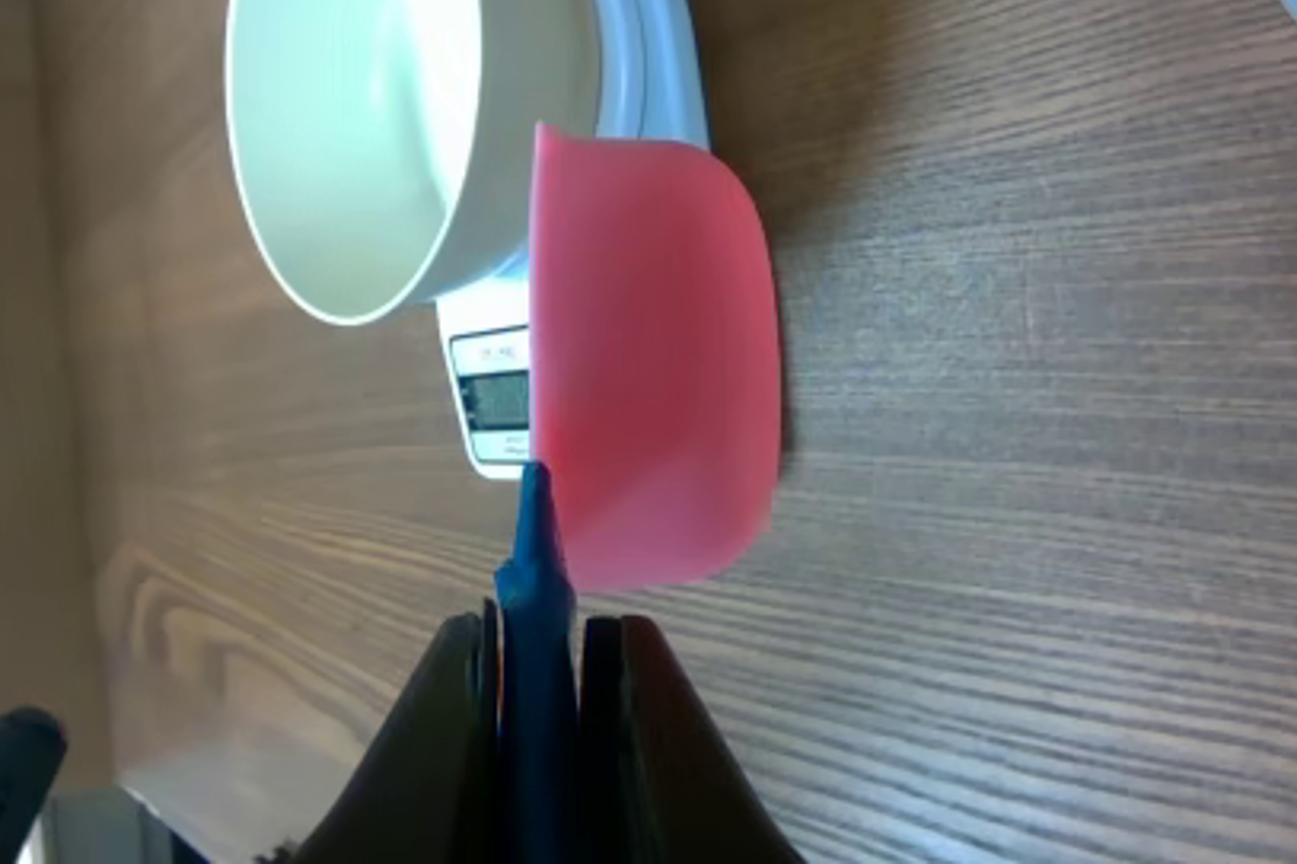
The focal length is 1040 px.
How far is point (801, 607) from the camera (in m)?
0.333
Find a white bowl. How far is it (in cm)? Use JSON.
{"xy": [415, 49], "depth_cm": 40.1}
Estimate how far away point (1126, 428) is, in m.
0.252
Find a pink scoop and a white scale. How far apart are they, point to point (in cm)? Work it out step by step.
Pink scoop: at (654, 323), depth ≈ 13.6 cm
White scale: at (648, 109), depth ≈ 33.1 cm
Difference across the image ≈ 6.4 cm
Depth difference = 33.1 - 13.6 = 19.5 cm
Distance = √(difference across the image² + depth difference²) = √(6.4² + 19.5²) = 20.5 cm
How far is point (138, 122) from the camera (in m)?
0.787
